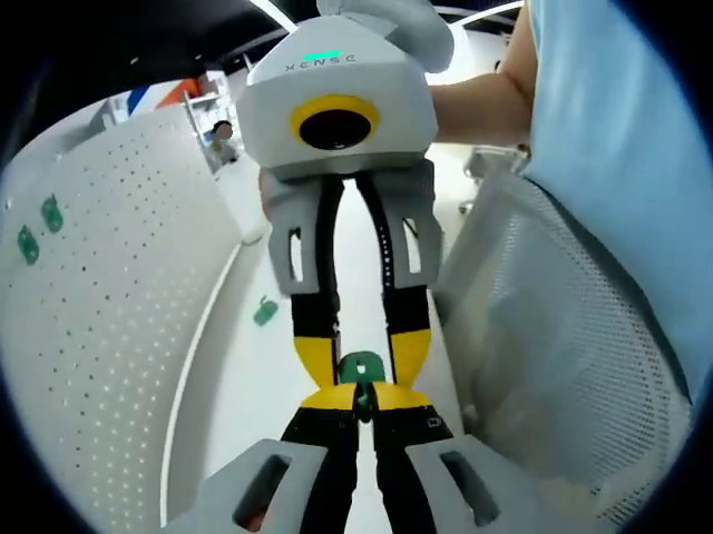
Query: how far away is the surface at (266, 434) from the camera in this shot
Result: Seen from the camera, the surface at (266, 434) lies at a depth of 20.7 cm.
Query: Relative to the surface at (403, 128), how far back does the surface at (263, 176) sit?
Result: How much farther the surface at (263, 176) is than the surface at (403, 128) from the camera: 4.2 cm.
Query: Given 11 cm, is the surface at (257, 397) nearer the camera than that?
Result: No
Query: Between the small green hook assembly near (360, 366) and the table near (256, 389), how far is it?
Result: The vector from the table near (256, 389) to the small green hook assembly near (360, 366) has a length of 20.4 cm.
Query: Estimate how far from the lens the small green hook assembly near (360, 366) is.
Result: From the viewpoint of this photo, the small green hook assembly near (360, 366) is 12.6 cm away.
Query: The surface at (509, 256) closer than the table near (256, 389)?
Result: Yes
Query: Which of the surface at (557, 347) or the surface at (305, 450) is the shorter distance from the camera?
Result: Looking at the surface at (557, 347) and the surface at (305, 450), the camera sits closer to the surface at (305, 450).
